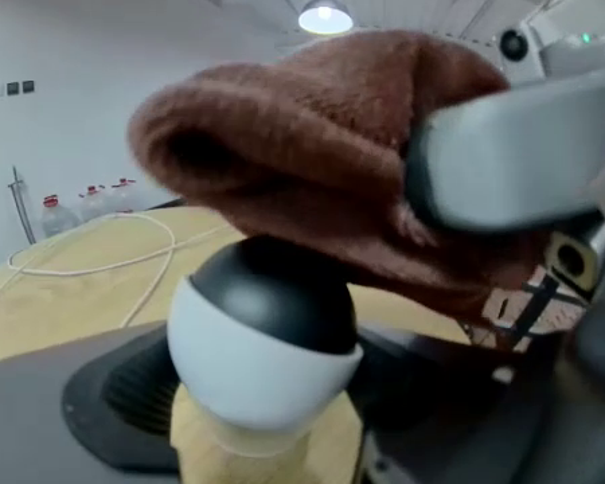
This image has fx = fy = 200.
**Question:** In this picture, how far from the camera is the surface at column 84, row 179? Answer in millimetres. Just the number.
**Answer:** 943

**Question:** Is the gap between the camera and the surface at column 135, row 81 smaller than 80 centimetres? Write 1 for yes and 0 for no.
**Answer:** 0

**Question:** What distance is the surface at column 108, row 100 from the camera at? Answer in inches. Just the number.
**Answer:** 35.4

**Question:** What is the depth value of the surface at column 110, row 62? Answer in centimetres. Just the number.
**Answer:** 76.7

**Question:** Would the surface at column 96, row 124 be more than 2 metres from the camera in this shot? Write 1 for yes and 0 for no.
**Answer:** 0

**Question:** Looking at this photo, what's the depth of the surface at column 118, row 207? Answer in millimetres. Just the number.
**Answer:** 1222

